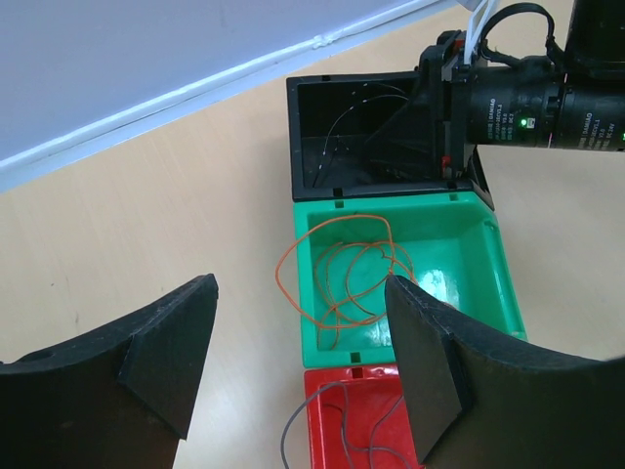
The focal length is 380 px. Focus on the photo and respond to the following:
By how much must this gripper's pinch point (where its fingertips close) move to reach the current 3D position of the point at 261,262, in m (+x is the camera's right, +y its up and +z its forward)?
(-0.043, -0.004, 0.198)

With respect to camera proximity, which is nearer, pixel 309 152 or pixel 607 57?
pixel 607 57

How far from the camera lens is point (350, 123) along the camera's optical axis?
37.0cm

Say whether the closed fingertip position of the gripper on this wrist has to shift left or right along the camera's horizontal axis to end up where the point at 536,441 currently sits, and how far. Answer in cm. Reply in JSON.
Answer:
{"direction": "right", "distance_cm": 3.9}

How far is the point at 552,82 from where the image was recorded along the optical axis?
22.4 centimetres

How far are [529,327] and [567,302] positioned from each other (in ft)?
0.149

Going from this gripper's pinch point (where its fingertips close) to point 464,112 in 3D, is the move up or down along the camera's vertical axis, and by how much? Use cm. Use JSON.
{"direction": "up", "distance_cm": 9.9}

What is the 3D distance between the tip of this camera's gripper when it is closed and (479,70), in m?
0.188

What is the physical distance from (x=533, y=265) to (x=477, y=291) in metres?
0.073

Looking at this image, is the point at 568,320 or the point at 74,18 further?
the point at 568,320

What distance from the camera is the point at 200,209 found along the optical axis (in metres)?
0.364

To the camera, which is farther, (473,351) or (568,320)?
(568,320)

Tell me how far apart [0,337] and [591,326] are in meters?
0.511

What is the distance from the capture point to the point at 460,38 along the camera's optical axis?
0.846 feet

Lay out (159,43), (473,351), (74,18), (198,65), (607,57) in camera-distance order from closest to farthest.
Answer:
(473,351)
(607,57)
(74,18)
(159,43)
(198,65)

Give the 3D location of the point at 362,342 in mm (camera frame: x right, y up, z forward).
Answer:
(40, -86, 321)

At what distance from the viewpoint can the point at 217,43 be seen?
389 mm

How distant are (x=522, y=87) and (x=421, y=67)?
0.219 feet

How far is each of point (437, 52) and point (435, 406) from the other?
23.3 centimetres

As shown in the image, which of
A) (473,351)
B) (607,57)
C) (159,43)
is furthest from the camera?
(159,43)

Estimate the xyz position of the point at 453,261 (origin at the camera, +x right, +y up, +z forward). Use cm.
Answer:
(12.5, -1.9, 34.5)

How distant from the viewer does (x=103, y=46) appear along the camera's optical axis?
0.334 m

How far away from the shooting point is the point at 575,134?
0.750 ft

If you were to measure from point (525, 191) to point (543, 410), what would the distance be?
380 mm

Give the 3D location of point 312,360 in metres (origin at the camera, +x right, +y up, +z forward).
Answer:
(-0.002, -0.077, 0.245)

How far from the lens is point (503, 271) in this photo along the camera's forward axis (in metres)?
0.303

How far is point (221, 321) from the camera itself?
329mm
